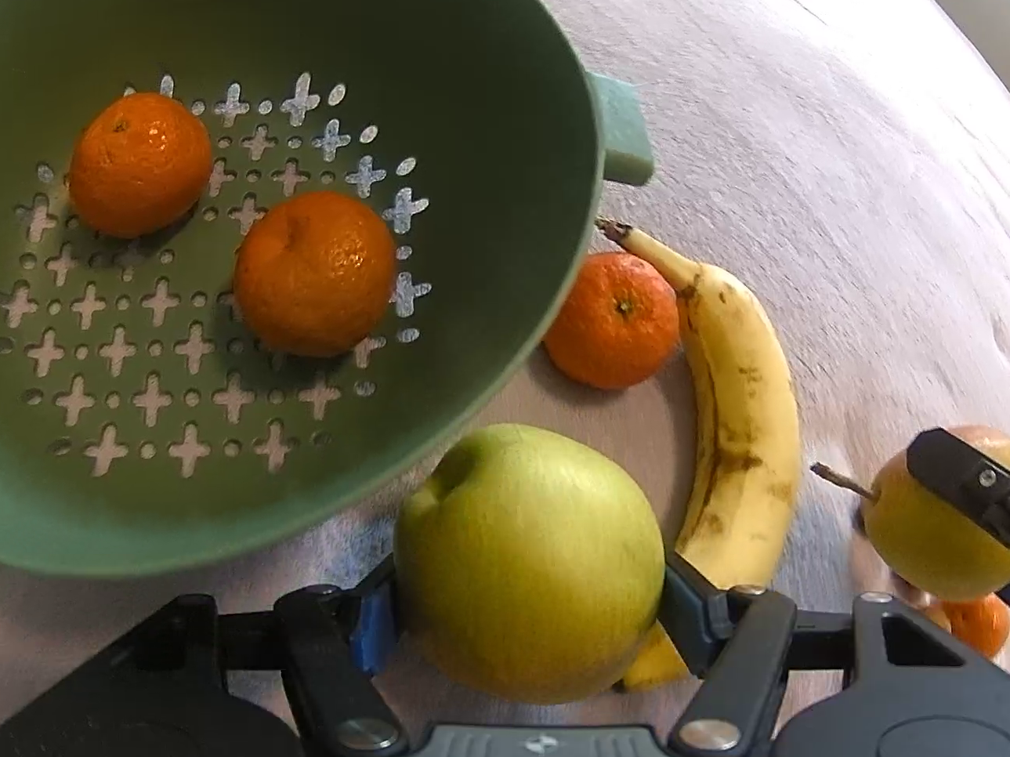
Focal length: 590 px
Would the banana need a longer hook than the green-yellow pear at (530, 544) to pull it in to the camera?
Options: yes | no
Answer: yes
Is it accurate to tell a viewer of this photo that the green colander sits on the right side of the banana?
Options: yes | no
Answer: no
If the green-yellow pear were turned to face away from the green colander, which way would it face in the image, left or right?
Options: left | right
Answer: right
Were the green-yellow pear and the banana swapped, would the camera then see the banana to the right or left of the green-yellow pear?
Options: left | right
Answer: left
